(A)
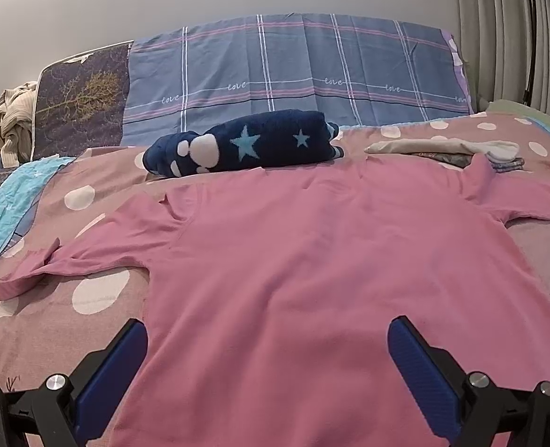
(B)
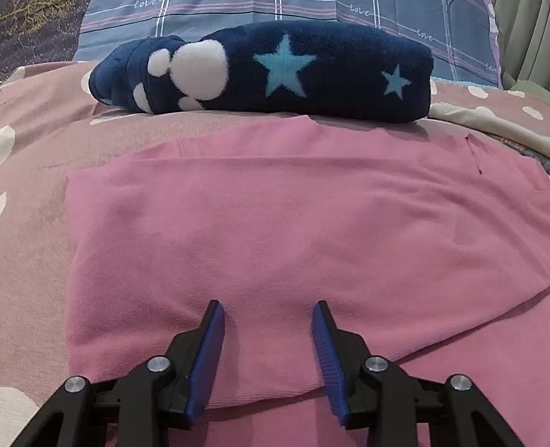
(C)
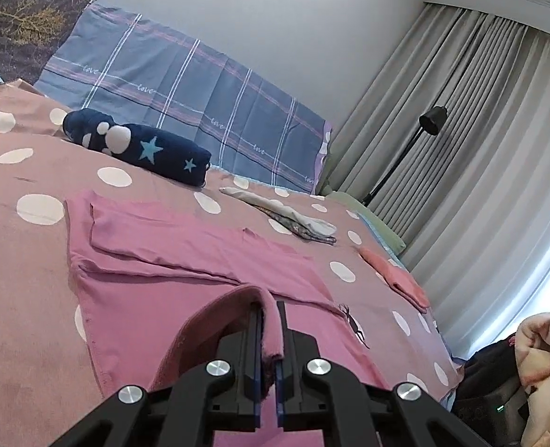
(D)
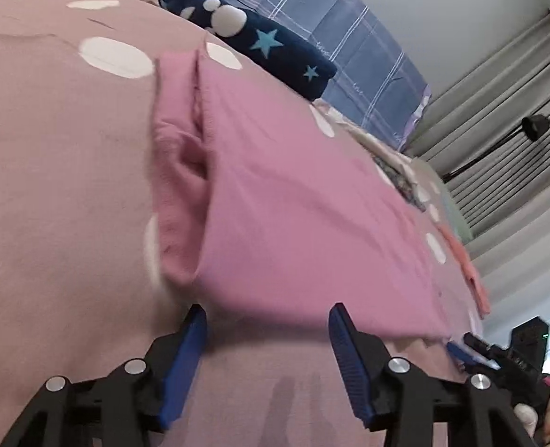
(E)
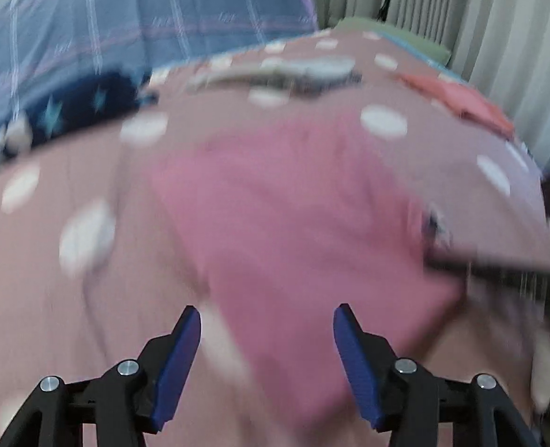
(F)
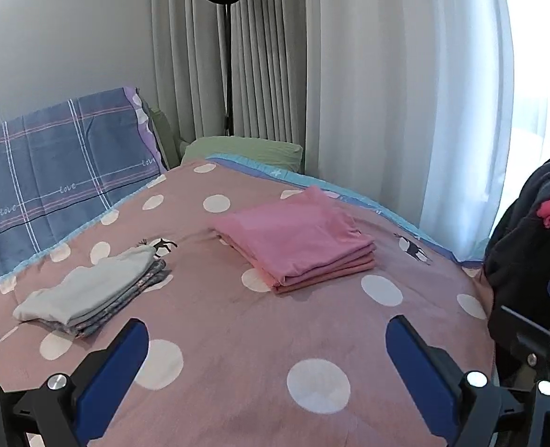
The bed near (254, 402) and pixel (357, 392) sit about 11 cm from each other.
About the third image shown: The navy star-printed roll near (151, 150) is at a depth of 54 cm.
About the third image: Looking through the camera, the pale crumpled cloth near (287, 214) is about 71 cm away.
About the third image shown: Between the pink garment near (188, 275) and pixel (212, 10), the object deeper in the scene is pixel (212, 10).
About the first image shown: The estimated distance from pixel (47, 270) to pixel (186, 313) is 22 cm.
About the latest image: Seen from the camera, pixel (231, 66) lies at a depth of 107 cm.
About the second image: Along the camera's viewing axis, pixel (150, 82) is 24 cm out.
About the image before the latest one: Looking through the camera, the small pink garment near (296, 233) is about 22 cm away.
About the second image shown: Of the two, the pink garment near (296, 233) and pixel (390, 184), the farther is pixel (390, 184).
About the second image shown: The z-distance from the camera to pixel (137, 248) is 12 cm.
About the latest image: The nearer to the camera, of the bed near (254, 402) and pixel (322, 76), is the bed near (254, 402).
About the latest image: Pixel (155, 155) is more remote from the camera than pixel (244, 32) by 16 cm.
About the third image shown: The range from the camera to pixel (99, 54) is 82 cm.
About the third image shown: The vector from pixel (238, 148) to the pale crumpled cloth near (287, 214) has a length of 66 cm.
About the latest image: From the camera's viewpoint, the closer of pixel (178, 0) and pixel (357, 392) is pixel (357, 392).
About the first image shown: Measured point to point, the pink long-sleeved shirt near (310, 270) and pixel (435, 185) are 25 cm apart.
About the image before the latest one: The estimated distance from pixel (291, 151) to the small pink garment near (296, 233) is 11 cm.
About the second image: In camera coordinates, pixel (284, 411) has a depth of 8 cm.
